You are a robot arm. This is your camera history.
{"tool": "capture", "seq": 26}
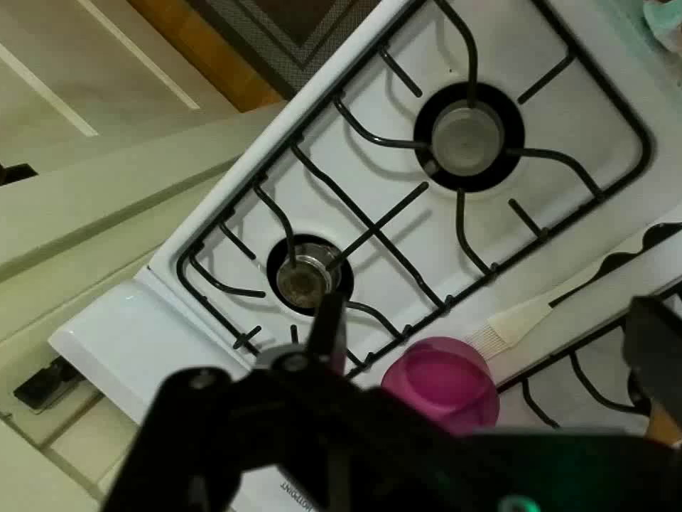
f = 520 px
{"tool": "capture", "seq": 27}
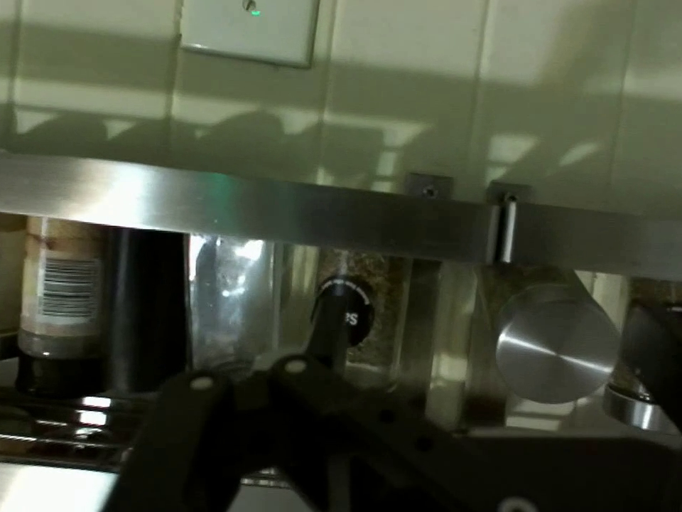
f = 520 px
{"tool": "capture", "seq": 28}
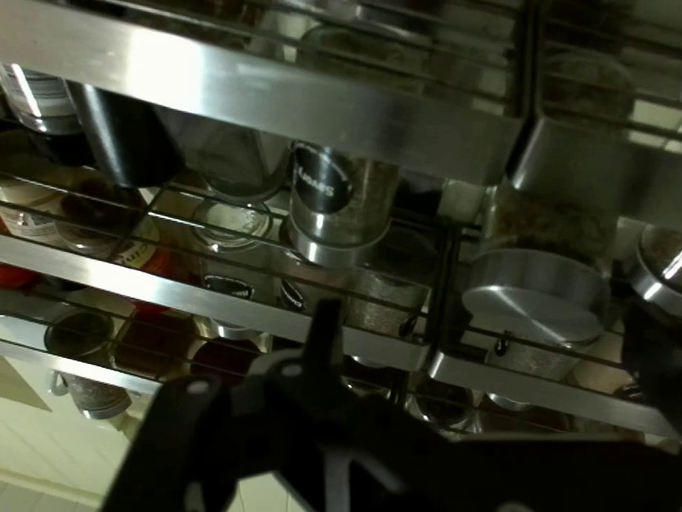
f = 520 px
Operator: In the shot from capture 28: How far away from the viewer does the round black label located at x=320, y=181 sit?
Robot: Roughly 187 millimeters.
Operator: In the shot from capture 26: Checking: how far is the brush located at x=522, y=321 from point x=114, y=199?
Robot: Around 609 millimeters, point to point.
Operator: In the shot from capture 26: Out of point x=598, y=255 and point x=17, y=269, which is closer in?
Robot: Point x=598, y=255.
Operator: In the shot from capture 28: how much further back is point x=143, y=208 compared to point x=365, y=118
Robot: Looks like 133 millimeters.
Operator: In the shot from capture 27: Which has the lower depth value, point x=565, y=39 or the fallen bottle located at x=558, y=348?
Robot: The fallen bottle located at x=558, y=348.
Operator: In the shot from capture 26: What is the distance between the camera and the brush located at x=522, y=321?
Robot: About 466 millimeters.
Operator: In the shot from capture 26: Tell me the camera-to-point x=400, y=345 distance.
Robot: Somewhere near 537 millimeters.
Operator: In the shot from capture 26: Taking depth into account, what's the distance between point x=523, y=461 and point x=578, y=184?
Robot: Just about 375 millimeters.
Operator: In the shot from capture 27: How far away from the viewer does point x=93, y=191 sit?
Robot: 212 millimeters, roughly.
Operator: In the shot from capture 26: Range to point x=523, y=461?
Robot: Close to 86 millimeters.
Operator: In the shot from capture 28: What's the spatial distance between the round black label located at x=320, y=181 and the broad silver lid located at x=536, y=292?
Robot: approx 85 millimeters
